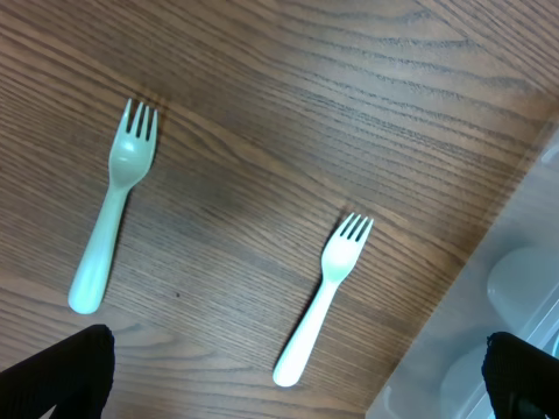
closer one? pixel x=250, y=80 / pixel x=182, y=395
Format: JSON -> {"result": "pixel x=250, y=80"}
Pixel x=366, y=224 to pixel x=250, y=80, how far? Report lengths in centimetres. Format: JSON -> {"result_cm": 12.4}
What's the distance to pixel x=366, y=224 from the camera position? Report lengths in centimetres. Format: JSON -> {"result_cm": 26.7}
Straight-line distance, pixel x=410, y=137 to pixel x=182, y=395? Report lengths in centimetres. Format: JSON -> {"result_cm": 26.9}
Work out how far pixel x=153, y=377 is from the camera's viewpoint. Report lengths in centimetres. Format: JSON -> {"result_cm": 30.7}
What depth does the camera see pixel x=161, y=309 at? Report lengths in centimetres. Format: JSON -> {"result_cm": 28.6}
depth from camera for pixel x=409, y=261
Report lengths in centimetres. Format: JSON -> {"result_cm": 27.8}
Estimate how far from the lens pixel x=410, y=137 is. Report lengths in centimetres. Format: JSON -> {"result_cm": 24.8}
